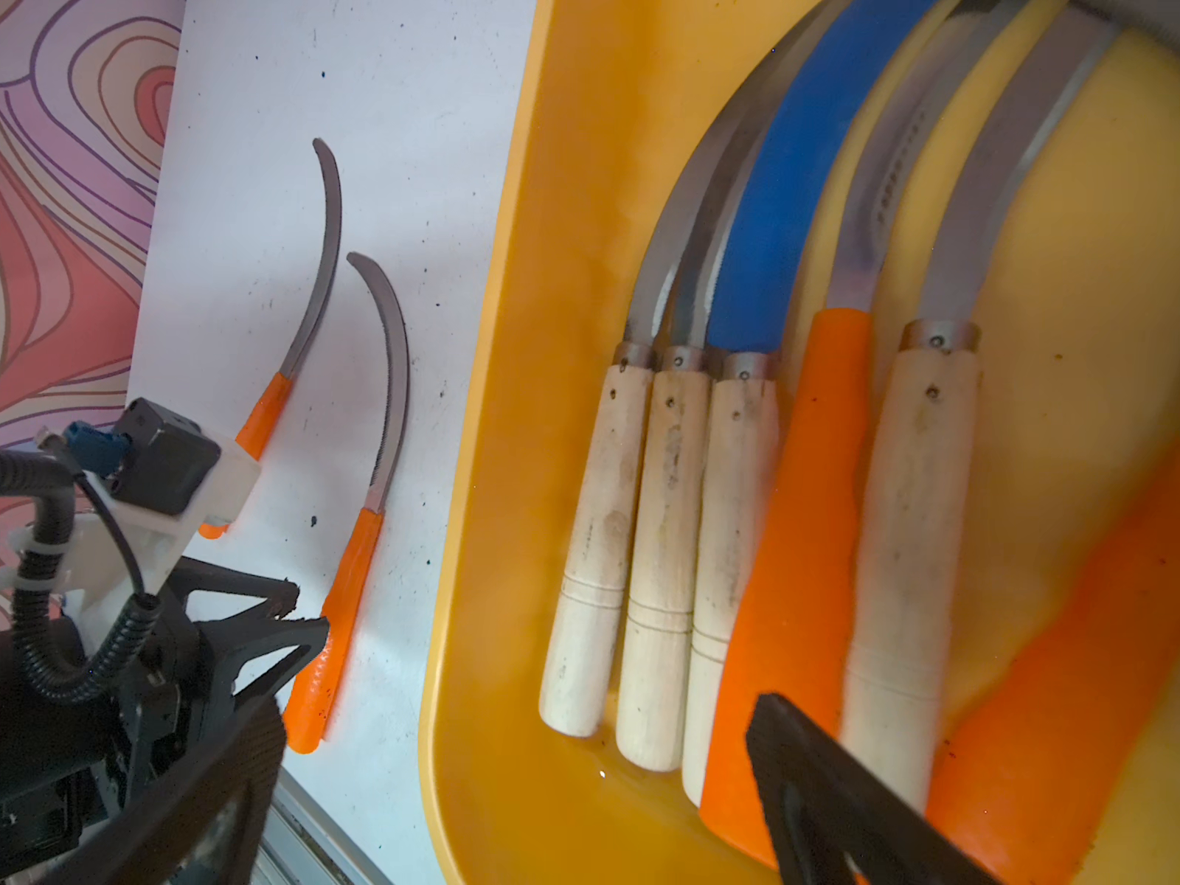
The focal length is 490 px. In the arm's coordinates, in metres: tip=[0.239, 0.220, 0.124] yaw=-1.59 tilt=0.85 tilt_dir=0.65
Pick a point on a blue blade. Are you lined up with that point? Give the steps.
Blue blade: pixel (865, 35)
Going straight down, the gripper lands at: (675, 643)
Gap right in the picture: about 0.068 m
Gap up in the picture: about 0.186 m
Picture right, in the arm's axes = (cos(yaw), sin(yaw)) = (cos(-1.59), sin(-1.59)) = (-0.019, -1.000)
Picture up, in the arm's axes = (-sin(yaw), cos(yaw)) = (1.000, -0.019)
Move = gap right * picture right + gap up * picture up = 0.068 * (-0.019, -1.000) + 0.186 * (1.000, -0.019) = (0.185, -0.072) m
Goal = tip + move = (0.239, 0.220) + (0.185, -0.072) = (0.424, 0.148) m
Distance to move = sqrt(0.185^2 + (-0.072)^2) = 0.199 m
Lined up (within 0.02 m)? 0.199 >= 0.02, so no
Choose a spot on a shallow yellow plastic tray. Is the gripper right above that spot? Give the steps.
Shallow yellow plastic tray: pixel (511, 776)
Going straight down, the gripper lands at: (675, 643)
Gap right in the picture: about -0.057 m
Gap up in the picture: about -0.048 m
Picture right, in the arm's axes = (cos(yaw), sin(yaw)) = (cos(-1.59), sin(-1.59)) = (-0.019, -1.000)
Picture up, in the arm's axes = (-sin(yaw), cos(yaw)) = (1.000, -0.019)
Move = gap right * picture right + gap up * picture up = -0.057 * (-0.019, -1.000) + (-0.048) * (1.000, -0.019) = (-0.047, 0.058) m
Goal = tip + move = (0.239, 0.220) + (-0.047, 0.058) = (0.192, 0.278) m
Distance to move = sqrt((-0.047)^2 + 0.058^2) = 0.075 m
Lined up (within 0.02 m)? 0.075 >= 0.02, so no
